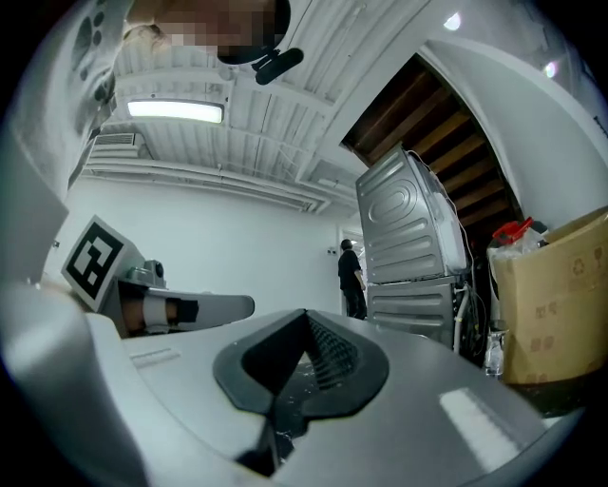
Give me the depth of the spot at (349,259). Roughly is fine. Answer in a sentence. The camera depth at the spot at (349,259) is 221 cm.
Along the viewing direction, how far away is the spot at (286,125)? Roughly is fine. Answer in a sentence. Seen from the camera, the spot at (286,125) lies at a depth of 141 cm.
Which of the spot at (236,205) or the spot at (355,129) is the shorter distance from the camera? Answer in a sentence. Of the spot at (236,205) and the spot at (355,129), the one in front from the camera's view is the spot at (355,129).
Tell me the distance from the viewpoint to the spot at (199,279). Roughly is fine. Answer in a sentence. From the lens, the spot at (199,279) is about 160 cm away.
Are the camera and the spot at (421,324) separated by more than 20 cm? yes
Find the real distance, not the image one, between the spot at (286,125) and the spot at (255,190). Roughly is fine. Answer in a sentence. The 3D distance between the spot at (286,125) and the spot at (255,190) comes to 109 cm.
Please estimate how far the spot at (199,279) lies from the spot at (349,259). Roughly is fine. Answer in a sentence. The real-world distance between the spot at (199,279) and the spot at (349,259) is approximately 217 cm.
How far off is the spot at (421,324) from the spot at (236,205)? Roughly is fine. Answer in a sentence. Measured point to point, the spot at (236,205) and the spot at (421,324) are 246 cm apart.
